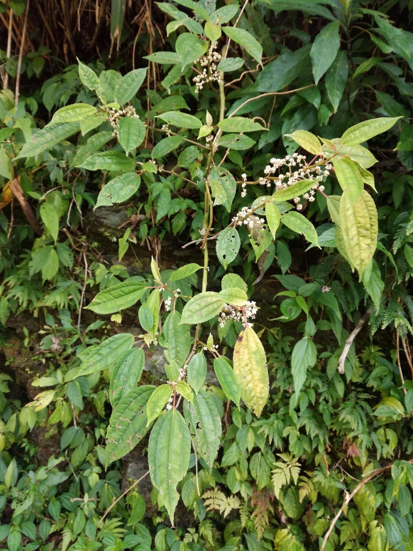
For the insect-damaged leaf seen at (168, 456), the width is 4.7 cm.
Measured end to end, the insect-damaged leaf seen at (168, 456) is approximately 12.8 cm.
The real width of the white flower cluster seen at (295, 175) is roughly 7.1 cm.
